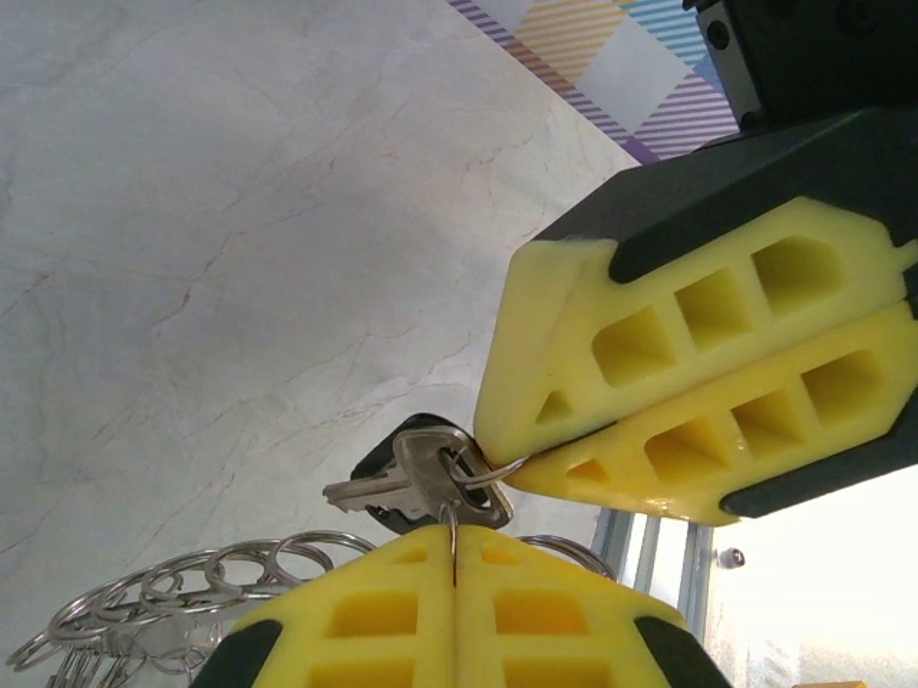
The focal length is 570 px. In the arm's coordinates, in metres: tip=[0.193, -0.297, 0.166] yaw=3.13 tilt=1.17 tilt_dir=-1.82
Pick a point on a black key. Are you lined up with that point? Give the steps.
Black key: at (380, 459)
Going straight down, the gripper lands at: (256, 673)
Gap right in the picture ≈ -0.008 m, after correcting for the viewing angle (in raw pixels, the point is right of the landing spot)
Gap up in the picture ≈ 0.023 m
Picture right, in the arm's axes = (cos(yaw), sin(yaw)) = (cos(3.13), sin(3.13)) = (-1.000, 0.012)
Picture up, in the arm's axes = (-sin(yaw), cos(yaw)) = (-0.012, -1.000)
Move = gap right * picture right + gap up * picture up = -0.008 * (-1.000, 0.012) + 0.023 * (-0.012, -1.000) = (0.008, -0.023) m
Goal = tip + move = (0.193, -0.297) + (0.008, -0.023) = (0.201, -0.320) m
Distance to move = sqrt(0.008^2 + (-0.023)^2) = 0.024 m
Lined up (within 0.02 m)? 0.024 >= 0.02, so no
